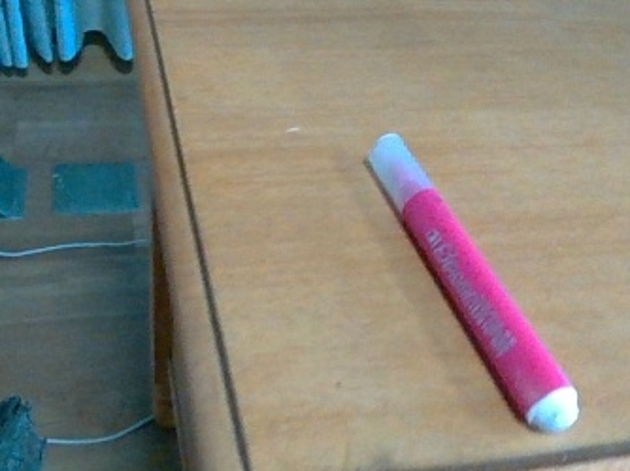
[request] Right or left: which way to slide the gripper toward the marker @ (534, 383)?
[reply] Right
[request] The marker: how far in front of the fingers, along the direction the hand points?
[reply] Roughly 3.8 in
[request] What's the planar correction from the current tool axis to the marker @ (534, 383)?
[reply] Right by 2.7 in, down by 2.7 in
